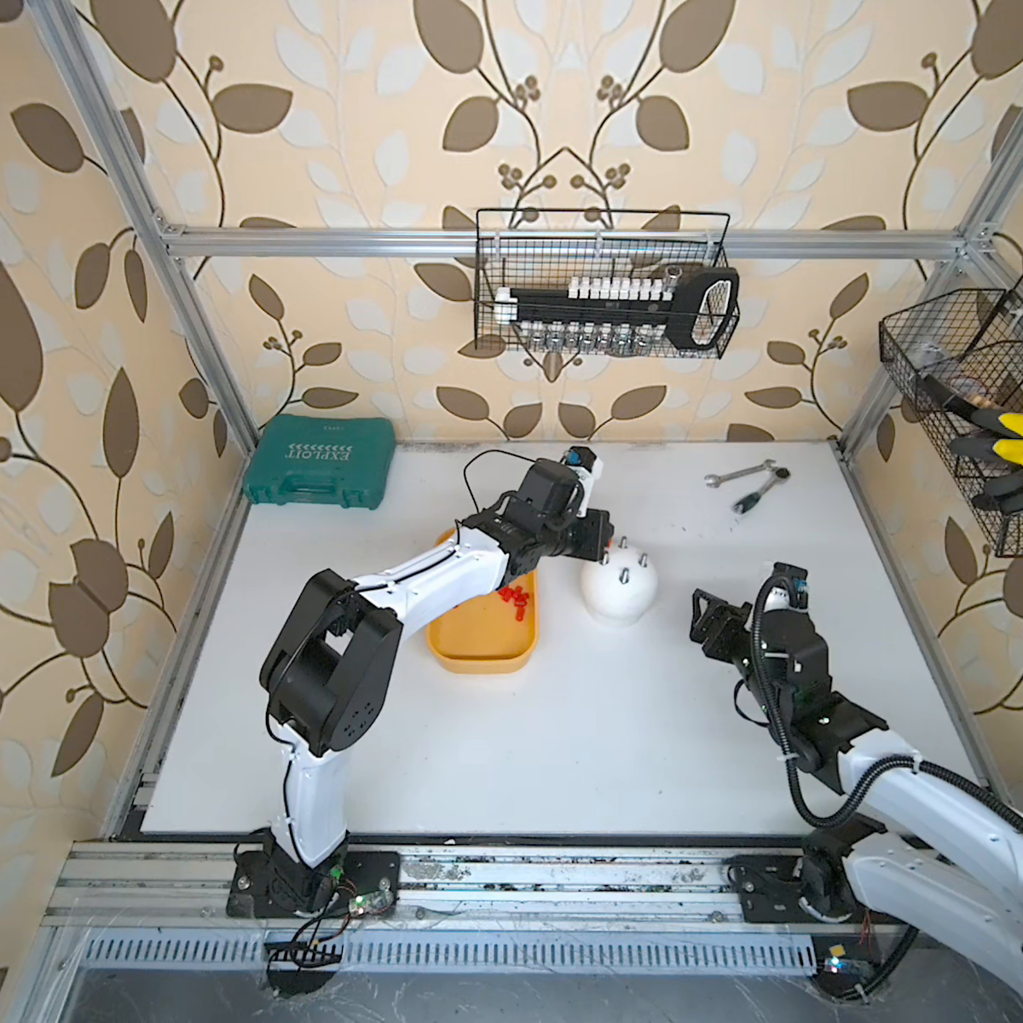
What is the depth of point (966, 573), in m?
0.97
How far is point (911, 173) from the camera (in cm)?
87.5
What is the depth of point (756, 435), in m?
1.26
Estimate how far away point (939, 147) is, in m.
0.85
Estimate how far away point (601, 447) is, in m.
1.24
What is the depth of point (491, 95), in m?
0.81
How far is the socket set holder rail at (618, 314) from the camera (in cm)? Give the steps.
Physical size ≈ 10.8 cm
Endpoints: (616, 277), (621, 352)
Apparent size = sqrt((621 - 616)^2 + (352 - 277)^2) = 75 px
Focal length ≈ 630 px
Distance from the camera = focal length * physical size / apparent size = 630 * 10.8 / 75 = 90.7 cm
